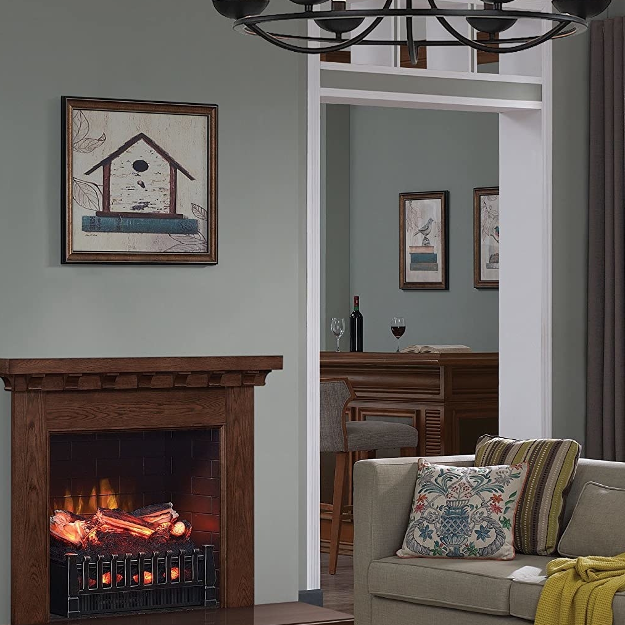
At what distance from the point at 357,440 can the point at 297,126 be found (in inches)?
77.3

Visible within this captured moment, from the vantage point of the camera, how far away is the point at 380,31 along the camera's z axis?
7050 millimetres

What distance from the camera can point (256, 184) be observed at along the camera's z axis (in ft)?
21.0

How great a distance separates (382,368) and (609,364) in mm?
1476

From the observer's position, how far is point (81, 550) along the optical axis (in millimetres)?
5932

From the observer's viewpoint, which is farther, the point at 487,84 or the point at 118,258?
the point at 487,84

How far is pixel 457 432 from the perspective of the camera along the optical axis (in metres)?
8.16

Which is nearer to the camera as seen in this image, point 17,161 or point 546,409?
point 17,161

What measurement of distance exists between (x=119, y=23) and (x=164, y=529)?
200 cm

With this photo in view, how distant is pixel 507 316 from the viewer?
24.8 ft

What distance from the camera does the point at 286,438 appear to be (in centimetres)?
641

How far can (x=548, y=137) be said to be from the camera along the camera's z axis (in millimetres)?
7399

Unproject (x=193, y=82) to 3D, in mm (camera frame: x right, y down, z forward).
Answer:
(-475, -916, 6257)

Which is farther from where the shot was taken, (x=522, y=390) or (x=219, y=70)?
(x=522, y=390)

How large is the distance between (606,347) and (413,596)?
91.9 inches

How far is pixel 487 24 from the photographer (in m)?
3.71

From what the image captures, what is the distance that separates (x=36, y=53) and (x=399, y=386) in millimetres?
3185

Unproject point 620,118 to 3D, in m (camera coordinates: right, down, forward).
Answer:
(1.44, -0.91, 7.34)

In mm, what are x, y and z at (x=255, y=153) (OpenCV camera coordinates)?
(-232, -650, 6403)

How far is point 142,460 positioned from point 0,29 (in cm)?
179

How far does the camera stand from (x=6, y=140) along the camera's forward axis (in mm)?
5867
